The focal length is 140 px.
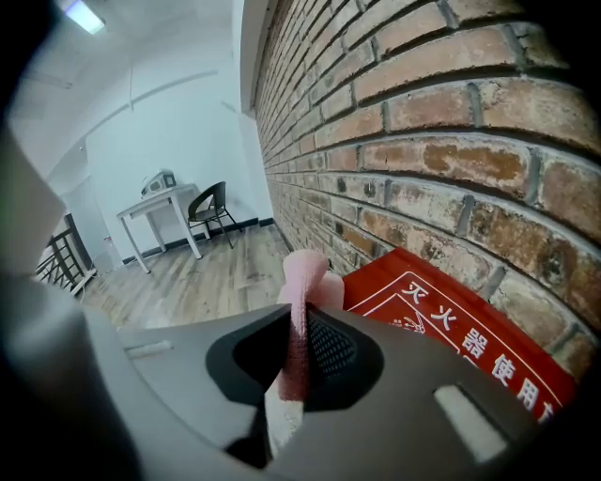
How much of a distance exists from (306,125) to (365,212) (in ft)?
1.065

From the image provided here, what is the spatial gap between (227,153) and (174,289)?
5.002 feet

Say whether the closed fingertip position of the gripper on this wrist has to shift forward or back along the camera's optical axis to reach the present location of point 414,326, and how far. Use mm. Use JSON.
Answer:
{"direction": "back", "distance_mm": 18}

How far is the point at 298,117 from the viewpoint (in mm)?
394

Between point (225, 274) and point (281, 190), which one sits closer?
point (281, 190)

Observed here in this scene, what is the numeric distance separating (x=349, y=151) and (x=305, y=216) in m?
0.377

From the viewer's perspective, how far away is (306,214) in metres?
0.591

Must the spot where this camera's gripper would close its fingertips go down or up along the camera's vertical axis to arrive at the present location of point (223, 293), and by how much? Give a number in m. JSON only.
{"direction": "down", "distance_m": 0.333}

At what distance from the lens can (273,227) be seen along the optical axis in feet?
5.782

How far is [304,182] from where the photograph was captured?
1.678 ft

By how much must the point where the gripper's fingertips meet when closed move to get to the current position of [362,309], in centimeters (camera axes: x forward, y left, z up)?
(1.3, -6.5, -1.6)

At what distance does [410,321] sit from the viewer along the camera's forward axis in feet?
0.306

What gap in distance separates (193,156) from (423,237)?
6.747 feet

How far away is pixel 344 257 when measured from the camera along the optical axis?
387 mm

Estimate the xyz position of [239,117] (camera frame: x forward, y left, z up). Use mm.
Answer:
(1257, 694, 1358)

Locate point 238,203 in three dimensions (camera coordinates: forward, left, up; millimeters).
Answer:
(1709, 794, 430)

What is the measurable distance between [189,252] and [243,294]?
1.185 metres

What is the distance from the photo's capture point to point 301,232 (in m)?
0.738

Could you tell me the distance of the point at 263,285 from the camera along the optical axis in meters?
0.897

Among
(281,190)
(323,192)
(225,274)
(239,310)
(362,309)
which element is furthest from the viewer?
(225,274)

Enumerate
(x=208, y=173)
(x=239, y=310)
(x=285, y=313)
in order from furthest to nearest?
(x=208, y=173), (x=239, y=310), (x=285, y=313)

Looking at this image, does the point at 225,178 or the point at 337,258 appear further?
the point at 225,178

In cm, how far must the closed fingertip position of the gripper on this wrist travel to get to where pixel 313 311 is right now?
2.2

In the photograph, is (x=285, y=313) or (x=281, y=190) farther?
(x=281, y=190)

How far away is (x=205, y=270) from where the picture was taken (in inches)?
43.63

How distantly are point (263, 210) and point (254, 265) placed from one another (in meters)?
0.898

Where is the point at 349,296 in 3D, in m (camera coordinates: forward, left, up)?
(0.135, -0.051, -0.062)
